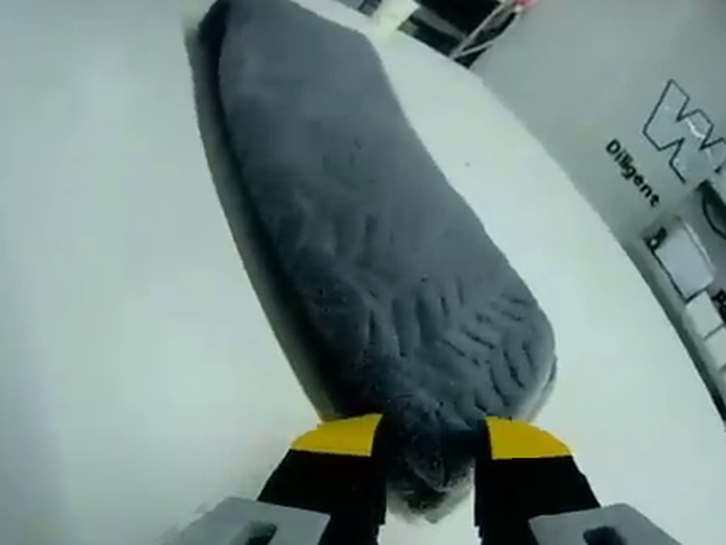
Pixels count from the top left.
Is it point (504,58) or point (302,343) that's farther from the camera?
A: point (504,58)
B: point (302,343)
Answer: A: point (504,58)
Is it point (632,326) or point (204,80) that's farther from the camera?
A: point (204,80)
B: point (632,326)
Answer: B: point (632,326)
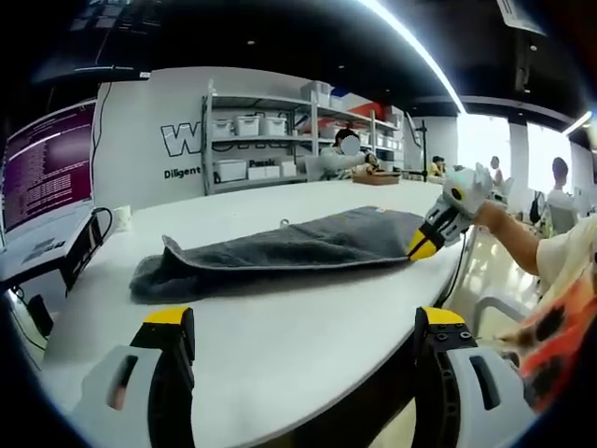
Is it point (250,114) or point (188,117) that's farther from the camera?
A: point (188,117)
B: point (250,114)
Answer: B: point (250,114)
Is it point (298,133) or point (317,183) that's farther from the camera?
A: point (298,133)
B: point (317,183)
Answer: A: point (298,133)
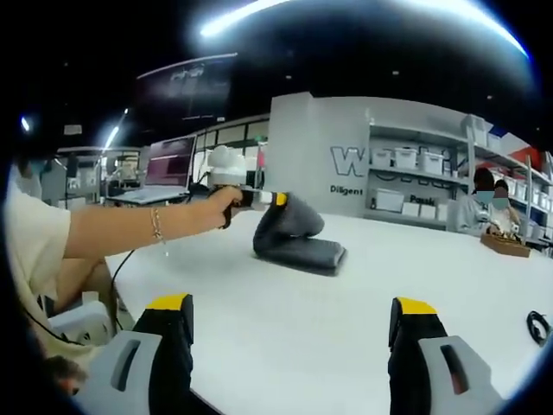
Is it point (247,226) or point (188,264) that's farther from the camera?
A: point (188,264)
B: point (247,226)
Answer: B: point (247,226)
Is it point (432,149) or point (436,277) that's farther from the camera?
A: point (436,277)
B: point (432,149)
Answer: B: point (432,149)
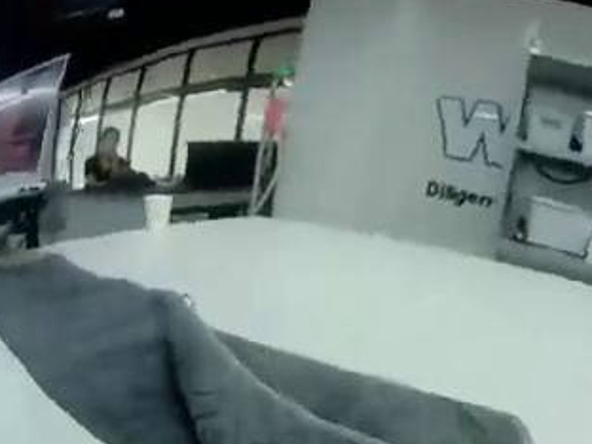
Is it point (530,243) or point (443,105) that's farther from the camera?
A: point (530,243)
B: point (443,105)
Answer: B: point (443,105)
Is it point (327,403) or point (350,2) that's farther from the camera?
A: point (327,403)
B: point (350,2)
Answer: B: point (350,2)
